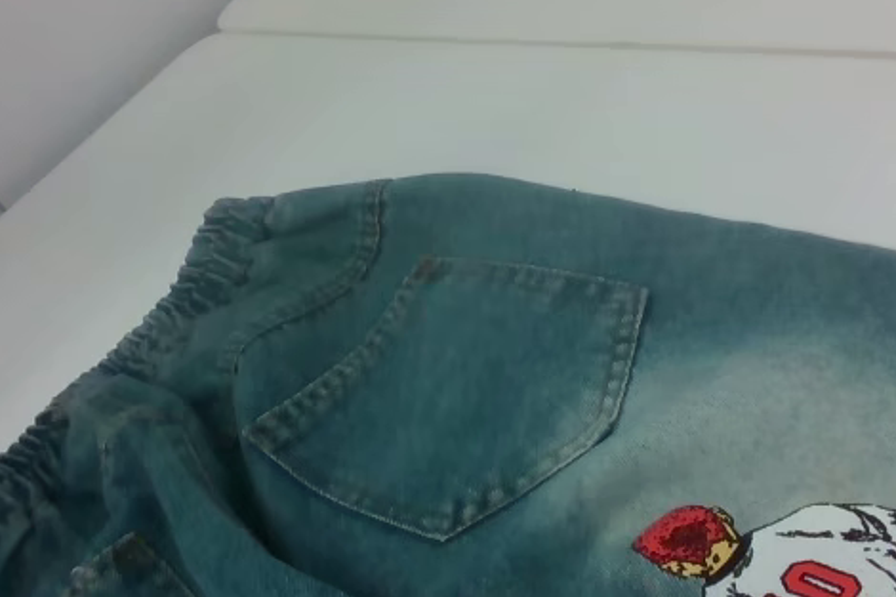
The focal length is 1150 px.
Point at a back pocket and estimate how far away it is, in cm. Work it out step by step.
Position in the image: (487, 378)
Opposite edges: (349, 506), (589, 277)
Apparent size = √((589 − 349)² + (506 − 277)²) = 332 px
True size ≈ 12.1 cm
Depth = focal length × true size / apparent size = 1150 × 12.1 / 332 = 41.9 cm
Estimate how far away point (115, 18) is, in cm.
81.2
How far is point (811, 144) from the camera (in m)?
0.412
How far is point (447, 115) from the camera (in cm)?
57.3
